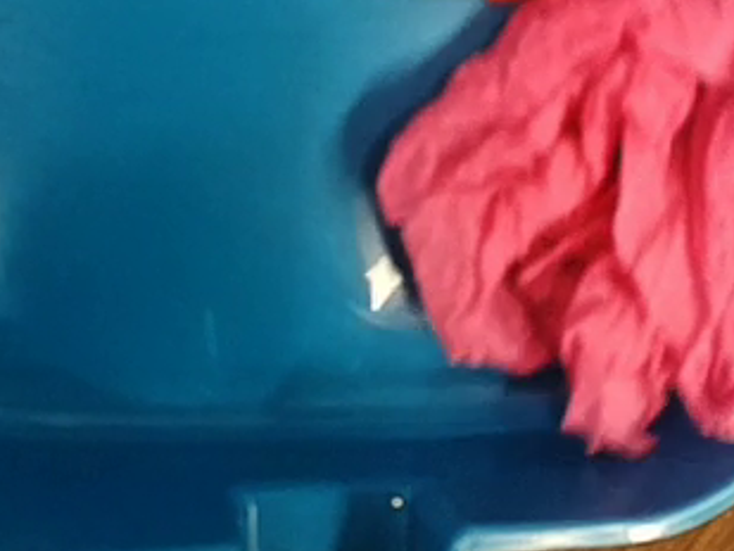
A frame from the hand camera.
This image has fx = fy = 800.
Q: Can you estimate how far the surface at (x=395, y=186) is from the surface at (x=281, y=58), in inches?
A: 0.7 in
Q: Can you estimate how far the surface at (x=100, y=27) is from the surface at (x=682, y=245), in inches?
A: 2.5 in
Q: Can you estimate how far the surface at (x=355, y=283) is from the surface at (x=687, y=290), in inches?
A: 1.4 in
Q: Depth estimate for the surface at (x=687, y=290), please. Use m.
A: 0.077 m
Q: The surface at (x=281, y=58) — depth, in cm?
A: 8.0 cm
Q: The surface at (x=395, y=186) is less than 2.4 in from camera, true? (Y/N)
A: N
